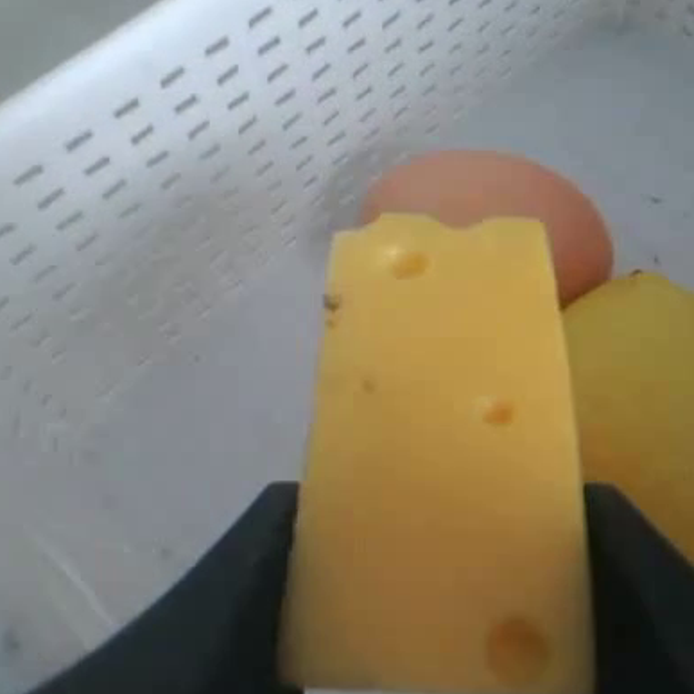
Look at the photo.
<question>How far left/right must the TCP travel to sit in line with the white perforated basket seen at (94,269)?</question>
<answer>Estimate: 69 mm to the left.</answer>
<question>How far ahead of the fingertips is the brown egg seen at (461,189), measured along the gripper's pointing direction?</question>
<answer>90 mm in the pointing direction.</answer>
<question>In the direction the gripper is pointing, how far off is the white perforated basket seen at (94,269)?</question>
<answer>About 68 mm.</answer>
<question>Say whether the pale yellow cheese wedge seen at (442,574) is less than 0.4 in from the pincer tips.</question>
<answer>No.</answer>
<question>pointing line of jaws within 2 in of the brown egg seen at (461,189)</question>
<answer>Yes.</answer>
